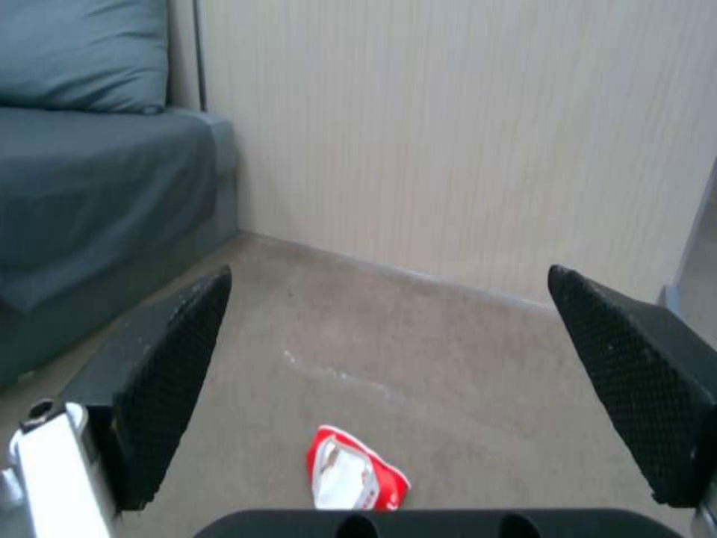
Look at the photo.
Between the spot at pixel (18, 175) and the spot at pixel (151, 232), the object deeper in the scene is the spot at pixel (151, 232).
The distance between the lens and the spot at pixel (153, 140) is 846 mm.
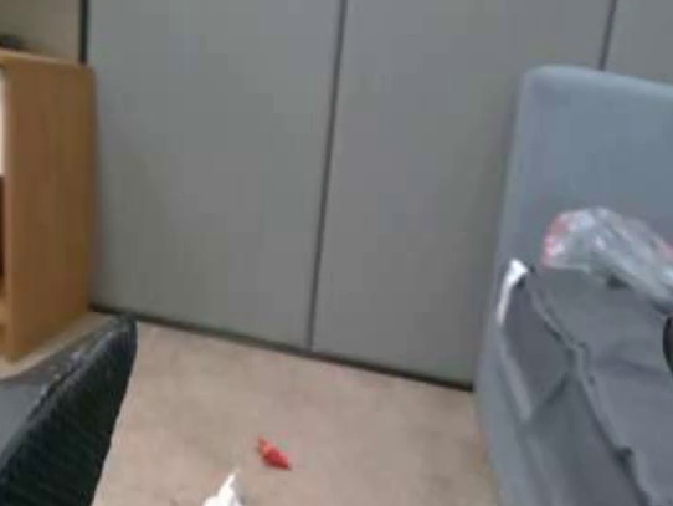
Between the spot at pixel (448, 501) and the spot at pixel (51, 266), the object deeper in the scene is the spot at pixel (51, 266).
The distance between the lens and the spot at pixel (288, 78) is 1332 mm.
